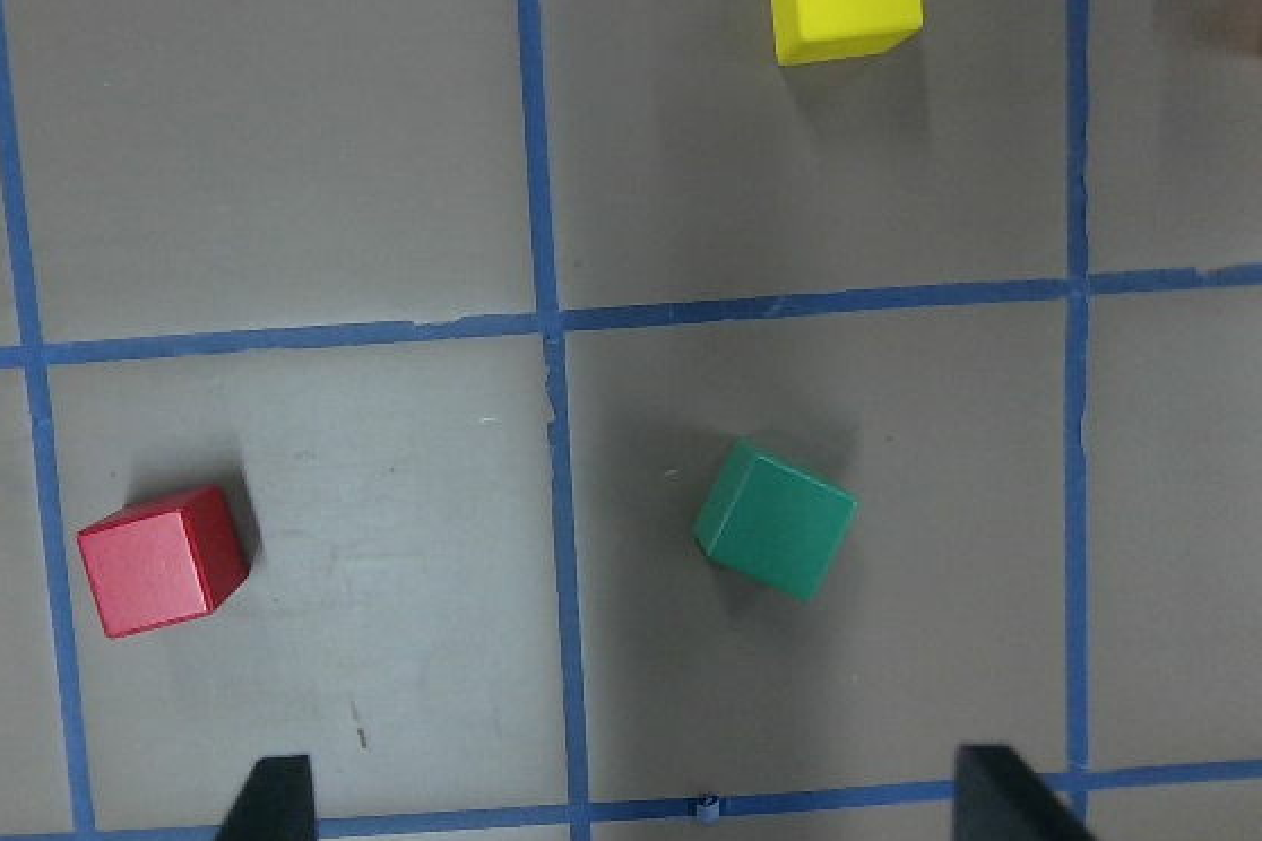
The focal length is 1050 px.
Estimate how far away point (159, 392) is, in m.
0.486
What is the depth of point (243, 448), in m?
0.489
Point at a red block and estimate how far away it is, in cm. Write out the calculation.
Pixel: (163, 561)
Opposite edges: (92, 582), (237, 540)
Span in pixels = √((237 − 92)² + (582 − 540)²) = 151 px
Real span ≈ 6.5 cm
Depth = focal length × real span ÷ span in pixels = 1050 × 6.5 ÷ 151 = 45.2 cm
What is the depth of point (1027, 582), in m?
0.493
